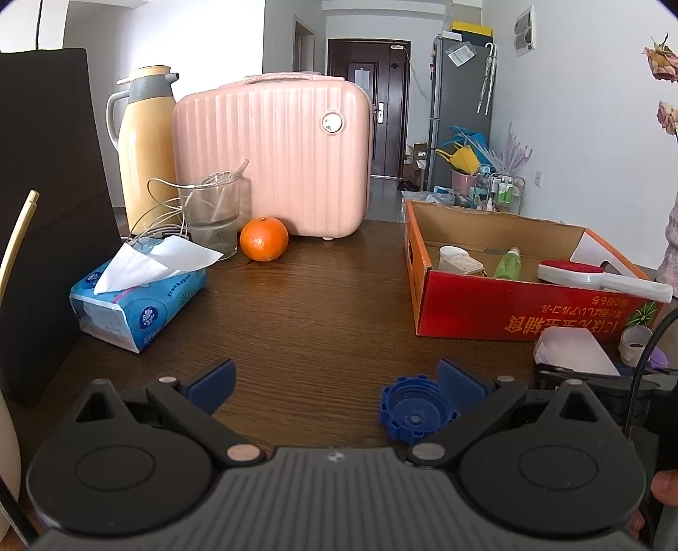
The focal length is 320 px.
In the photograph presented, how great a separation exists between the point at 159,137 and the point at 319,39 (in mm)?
4233

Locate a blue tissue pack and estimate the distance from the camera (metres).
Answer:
[135, 301], 0.242 metres

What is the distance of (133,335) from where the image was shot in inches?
9.35

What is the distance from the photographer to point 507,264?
0.37m

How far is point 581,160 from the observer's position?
1.05 m

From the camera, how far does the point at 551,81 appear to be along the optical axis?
1207mm

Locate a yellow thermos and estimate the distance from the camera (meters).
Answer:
[144,144], 0.427 meters

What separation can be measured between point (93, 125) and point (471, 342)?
1.628 ft

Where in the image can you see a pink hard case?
(271, 157)

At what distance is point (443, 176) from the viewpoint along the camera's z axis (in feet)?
9.02

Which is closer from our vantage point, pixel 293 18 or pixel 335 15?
pixel 293 18

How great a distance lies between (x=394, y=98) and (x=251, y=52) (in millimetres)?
2530

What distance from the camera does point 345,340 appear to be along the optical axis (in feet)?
0.94

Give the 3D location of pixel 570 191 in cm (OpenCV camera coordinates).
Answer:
(111.1, -43.2, 116.4)

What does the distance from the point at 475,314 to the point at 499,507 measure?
0.812 ft

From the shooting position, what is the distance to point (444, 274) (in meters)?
0.25

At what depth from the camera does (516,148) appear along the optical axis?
183.7cm

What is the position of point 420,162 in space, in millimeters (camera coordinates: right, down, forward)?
(980, -1419, 3463)

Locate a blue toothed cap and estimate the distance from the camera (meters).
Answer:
(413, 417), 0.206 meters

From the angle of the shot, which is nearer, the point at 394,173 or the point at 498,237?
the point at 498,237

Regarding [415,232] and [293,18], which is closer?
[415,232]

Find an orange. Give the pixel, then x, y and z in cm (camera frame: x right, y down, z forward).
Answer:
(263, 239), at (-9.3, -5.4, 39.1)
